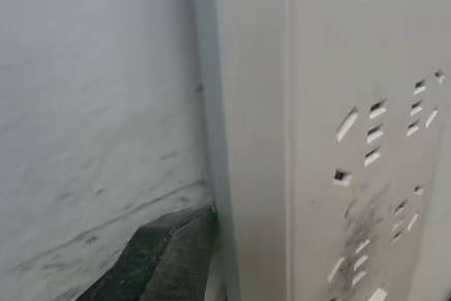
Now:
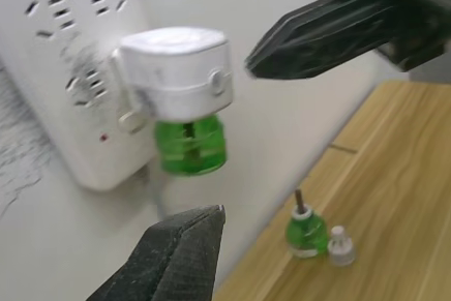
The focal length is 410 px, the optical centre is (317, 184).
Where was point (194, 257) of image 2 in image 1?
on the gripper
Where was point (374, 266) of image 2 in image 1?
out of view
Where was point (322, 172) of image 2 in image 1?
out of view
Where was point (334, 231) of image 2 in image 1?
out of view
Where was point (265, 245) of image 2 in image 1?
out of view
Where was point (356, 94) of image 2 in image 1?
out of view
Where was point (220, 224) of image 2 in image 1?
on the gripper
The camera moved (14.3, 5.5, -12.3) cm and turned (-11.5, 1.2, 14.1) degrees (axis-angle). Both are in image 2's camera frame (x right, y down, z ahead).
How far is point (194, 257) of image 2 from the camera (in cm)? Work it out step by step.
In image 1: it moves with the camera, so can't triangulate
Estimated depth ≈ 8.2 cm
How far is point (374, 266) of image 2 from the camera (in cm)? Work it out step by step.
In image 1: out of view, so can't triangulate
Estimated depth ≈ 41.0 cm
